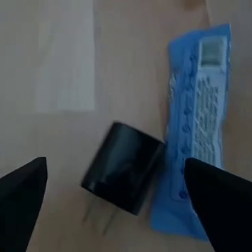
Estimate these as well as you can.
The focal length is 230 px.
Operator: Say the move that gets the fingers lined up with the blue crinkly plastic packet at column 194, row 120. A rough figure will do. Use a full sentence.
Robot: To aim the arm at the blue crinkly plastic packet at column 194, row 120, jog it 4cm to the right and 1cm up.
